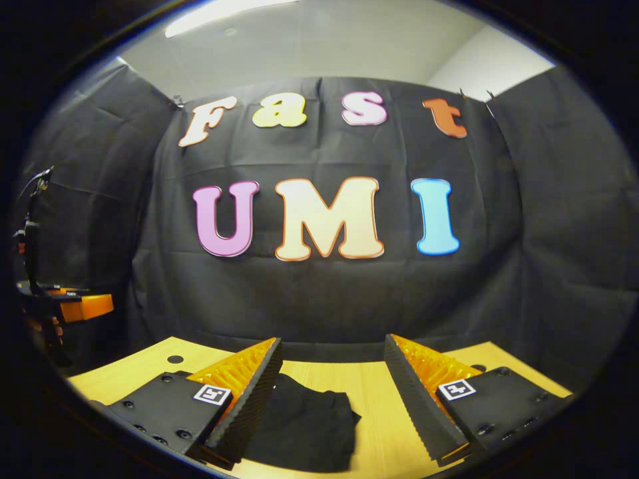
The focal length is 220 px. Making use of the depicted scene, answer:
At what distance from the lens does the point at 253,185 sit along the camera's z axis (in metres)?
0.751

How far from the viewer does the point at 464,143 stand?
2.320 ft

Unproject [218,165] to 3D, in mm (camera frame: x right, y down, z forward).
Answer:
(-407, -351, 780)

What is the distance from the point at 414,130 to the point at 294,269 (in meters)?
0.771

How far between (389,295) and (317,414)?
1.546 ft

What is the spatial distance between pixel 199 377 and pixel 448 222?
78.3cm

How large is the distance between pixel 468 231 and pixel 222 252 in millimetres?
882

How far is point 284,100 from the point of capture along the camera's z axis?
2.678ft

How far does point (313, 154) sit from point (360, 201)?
0.882ft

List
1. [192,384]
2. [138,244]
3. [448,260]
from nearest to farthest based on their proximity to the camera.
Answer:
1. [192,384]
2. [448,260]
3. [138,244]

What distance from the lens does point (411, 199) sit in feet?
2.254

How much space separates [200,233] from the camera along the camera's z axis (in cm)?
74.5

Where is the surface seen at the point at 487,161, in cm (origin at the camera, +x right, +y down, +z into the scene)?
(71.1, -40.6, 68.3)

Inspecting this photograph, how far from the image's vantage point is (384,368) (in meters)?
0.425

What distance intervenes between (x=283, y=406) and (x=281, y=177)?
76.1 cm

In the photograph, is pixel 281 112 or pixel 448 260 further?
pixel 281 112

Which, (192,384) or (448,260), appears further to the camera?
(448,260)

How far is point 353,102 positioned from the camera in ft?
2.597

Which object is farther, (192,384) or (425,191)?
(425,191)

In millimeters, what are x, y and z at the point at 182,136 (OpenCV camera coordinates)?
(-677, -606, 817)

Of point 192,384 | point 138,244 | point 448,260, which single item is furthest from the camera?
point 138,244

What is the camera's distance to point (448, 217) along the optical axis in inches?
26.06

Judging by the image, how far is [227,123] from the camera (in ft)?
2.663
